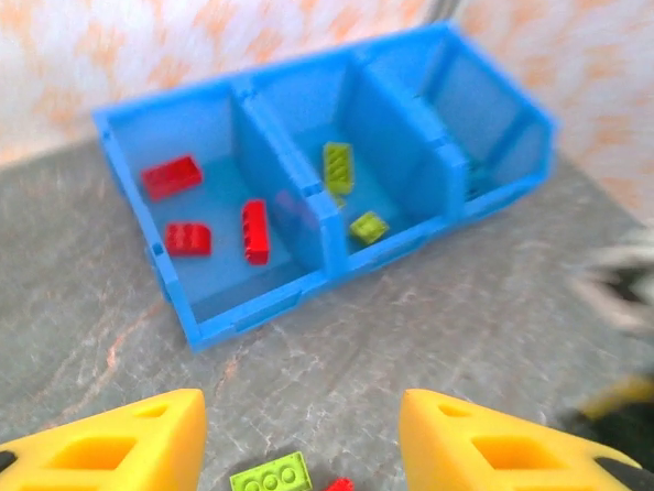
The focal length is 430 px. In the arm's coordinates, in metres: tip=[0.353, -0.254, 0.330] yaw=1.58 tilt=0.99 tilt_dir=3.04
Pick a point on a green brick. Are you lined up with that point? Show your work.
Green brick: at (271, 483)
Going straight down, the gripper lands at: (247, 475)
Error right in the image ≈ 0.021 m
Error up in the image ≈ -0.006 m
Image right, in the arm's axes = (cos(yaw), sin(yaw)) = (cos(1.58), sin(1.58)) = (-0.009, 1.000)
Image up, in the arm's axes = (-sin(yaw), cos(yaw)) = (-1.000, -0.009)
Move = error right · image right + error up · image up = 0.021 · (-0.009, 1.000) + (-0.006) · (-1.000, -0.009) = (0.006, 0.021) m
Target = tip + move = (0.353, -0.254) + (0.006, 0.021) = (0.359, -0.233) m
Length of the move = √(0.006² + 0.021²) = 0.022 m
Lined up (within 0.02 m)? 0.022 ≥ 0.02, so no
